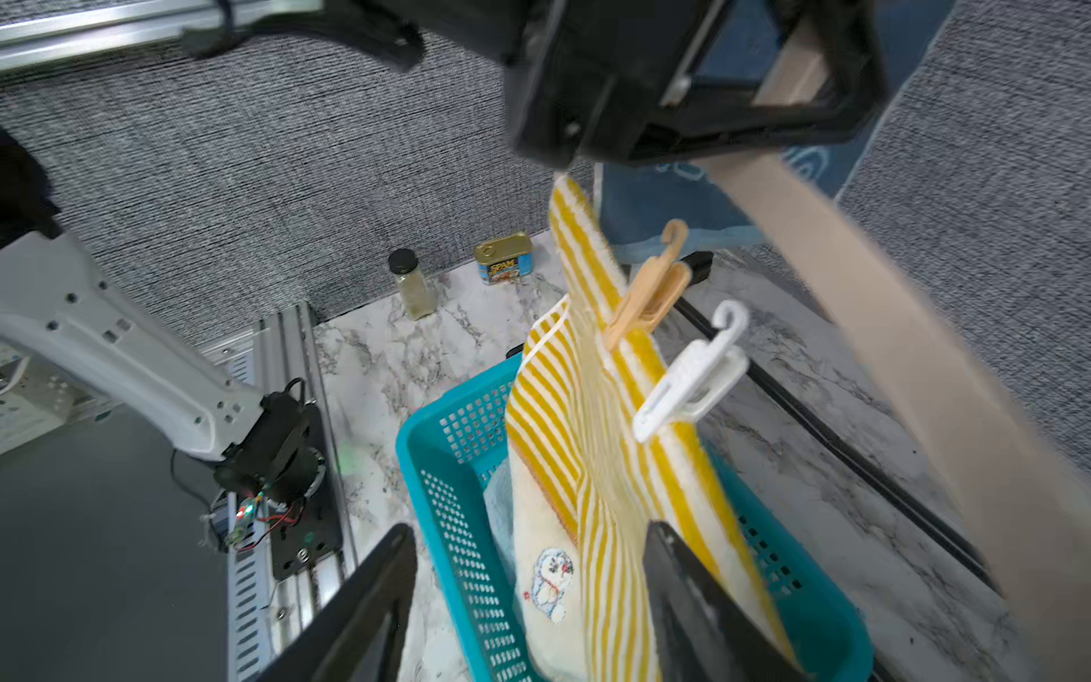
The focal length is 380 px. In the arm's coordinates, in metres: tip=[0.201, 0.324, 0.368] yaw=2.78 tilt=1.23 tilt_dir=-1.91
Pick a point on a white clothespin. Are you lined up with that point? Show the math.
White clothespin: at (687, 379)
Where the gripper would land, going straight down: (553, 669)
Error right in the picture ≈ 0.056 m
Error up in the picture ≈ 0.058 m
Picture right, in the arm's axes = (cos(yaw), sin(yaw)) = (cos(2.78), sin(2.78)) = (-0.935, 0.354)
Picture up, in the arm's axes = (-sin(yaw), cos(yaw)) = (-0.354, -0.935)
Move = error right * picture right + error up * picture up = 0.056 * (-0.935, 0.354) + 0.058 * (-0.354, -0.935) = (-0.073, -0.034) m
Goal = tip + move = (0.201, 0.324) + (-0.073, -0.034) = (0.128, 0.290) m
Distance to move = sqrt((-0.073)^2 + (-0.034)^2) = 0.081 m
Lined up (within 0.02 m)? 0.081 >= 0.02, so no
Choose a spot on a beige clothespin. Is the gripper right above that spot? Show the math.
Beige clothespin: at (661, 282)
Where the gripper would land, going straight down: (553, 669)
Error right in the picture ≈ 0.061 m
Error up in the picture ≈ 0.117 m
Picture right, in the arm's axes = (cos(yaw), sin(yaw)) = (cos(2.78), sin(2.78)) = (-0.935, 0.354)
Picture up, in the arm's axes = (-sin(yaw), cos(yaw)) = (-0.354, -0.935)
Move = error right * picture right + error up * picture up = 0.061 * (-0.935, 0.354) + 0.117 * (-0.354, -0.935) = (-0.098, -0.088) m
Goal = tip + move = (0.201, 0.324) + (-0.098, -0.088) = (0.103, 0.236) m
Distance to move = sqrt((-0.098)^2 + (-0.088)^2) = 0.132 m
Lined up (within 0.02 m)? 0.132 >= 0.02, so no
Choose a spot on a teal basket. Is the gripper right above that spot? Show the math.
Teal basket: at (452, 439)
Where the gripper would land, going straight down: (553, 669)
Error right in the picture ≈ -0.111 m
Error up in the picture ≈ 0.190 m
Picture right, in the arm's axes = (cos(yaw), sin(yaw)) = (cos(2.78), sin(2.78)) = (-0.935, 0.354)
Picture up, in the arm's axes = (-sin(yaw), cos(yaw)) = (-0.354, -0.935)
Move = error right * picture right + error up * picture up = -0.111 * (-0.935, 0.354) + 0.190 * (-0.354, -0.935) = (0.037, -0.217) m
Goal = tip + move = (0.201, 0.324) + (0.037, -0.217) = (0.238, 0.107) m
Distance to move = sqrt(0.037^2 + (-0.217)^2) = 0.220 m
Lined up (within 0.02 m)? 0.220 >= 0.02, so no
